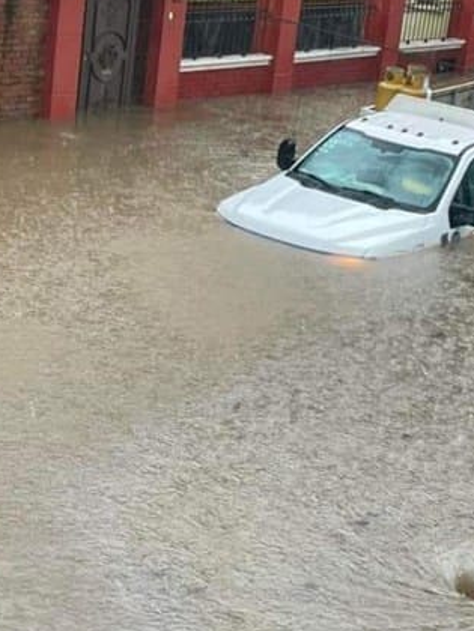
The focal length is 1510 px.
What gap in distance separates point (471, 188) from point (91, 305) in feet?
16.8

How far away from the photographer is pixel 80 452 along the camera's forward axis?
34.8 ft

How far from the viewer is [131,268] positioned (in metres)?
15.0

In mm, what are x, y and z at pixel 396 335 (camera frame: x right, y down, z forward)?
(1478, 188, 13983)

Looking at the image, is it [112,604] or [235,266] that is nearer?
[112,604]

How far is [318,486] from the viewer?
416 inches

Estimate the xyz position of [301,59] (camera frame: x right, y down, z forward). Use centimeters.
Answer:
(110, -435, 2543)

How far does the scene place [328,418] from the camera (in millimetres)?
11819

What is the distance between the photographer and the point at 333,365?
13.0 m

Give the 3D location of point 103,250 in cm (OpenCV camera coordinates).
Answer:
(-138, -68, 1552)

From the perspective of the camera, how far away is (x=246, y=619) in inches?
342

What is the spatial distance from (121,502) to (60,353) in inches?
108

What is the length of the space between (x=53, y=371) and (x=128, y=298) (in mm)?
2153

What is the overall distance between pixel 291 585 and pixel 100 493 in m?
1.58

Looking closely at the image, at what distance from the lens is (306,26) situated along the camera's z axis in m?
25.6

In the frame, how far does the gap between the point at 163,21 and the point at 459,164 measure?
293 inches

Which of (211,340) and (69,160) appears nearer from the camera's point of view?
(211,340)

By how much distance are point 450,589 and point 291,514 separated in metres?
1.25

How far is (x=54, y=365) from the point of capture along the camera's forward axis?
39.9 ft

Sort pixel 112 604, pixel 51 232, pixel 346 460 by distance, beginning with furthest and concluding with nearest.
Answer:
1. pixel 51 232
2. pixel 346 460
3. pixel 112 604

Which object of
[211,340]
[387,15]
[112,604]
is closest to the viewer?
[112,604]

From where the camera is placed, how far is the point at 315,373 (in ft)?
41.8

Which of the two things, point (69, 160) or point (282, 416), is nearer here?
point (282, 416)
